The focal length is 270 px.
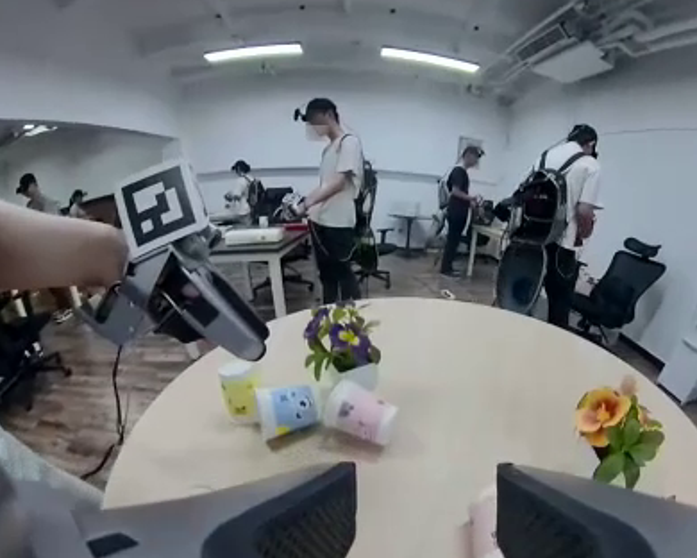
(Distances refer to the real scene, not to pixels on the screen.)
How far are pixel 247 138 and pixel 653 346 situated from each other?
603.4cm

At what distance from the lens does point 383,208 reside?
4.659 m

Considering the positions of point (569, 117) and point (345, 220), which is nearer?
point (345, 220)

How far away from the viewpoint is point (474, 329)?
1.982ft

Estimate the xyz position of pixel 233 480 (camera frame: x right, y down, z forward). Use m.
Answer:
(-0.155, 0.230, 0.276)

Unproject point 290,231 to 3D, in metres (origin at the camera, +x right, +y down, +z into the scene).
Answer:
(-0.451, -0.367, 2.186)

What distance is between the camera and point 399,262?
434.3 cm

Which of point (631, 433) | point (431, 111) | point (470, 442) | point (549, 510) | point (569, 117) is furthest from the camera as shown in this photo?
point (431, 111)

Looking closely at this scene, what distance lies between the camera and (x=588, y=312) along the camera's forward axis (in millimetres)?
1573

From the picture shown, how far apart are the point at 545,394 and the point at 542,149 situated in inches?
167.38

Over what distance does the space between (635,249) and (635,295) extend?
0.477m

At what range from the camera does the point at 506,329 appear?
0.594 m

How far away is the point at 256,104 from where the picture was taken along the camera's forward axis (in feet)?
14.452

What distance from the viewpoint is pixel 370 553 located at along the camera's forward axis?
0.588ft

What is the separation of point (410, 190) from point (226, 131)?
3.279 meters

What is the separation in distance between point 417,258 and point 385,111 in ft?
8.249

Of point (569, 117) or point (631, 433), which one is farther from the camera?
point (569, 117)

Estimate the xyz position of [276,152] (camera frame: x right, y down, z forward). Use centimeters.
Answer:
(-125.0, -209.1, 459.0)

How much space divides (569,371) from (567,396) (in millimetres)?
95

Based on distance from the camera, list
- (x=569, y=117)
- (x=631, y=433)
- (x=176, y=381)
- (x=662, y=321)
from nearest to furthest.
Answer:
(x=631, y=433), (x=176, y=381), (x=662, y=321), (x=569, y=117)

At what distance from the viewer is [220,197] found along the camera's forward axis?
15.713ft

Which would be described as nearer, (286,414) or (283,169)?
(286,414)

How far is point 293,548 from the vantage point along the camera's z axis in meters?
0.063
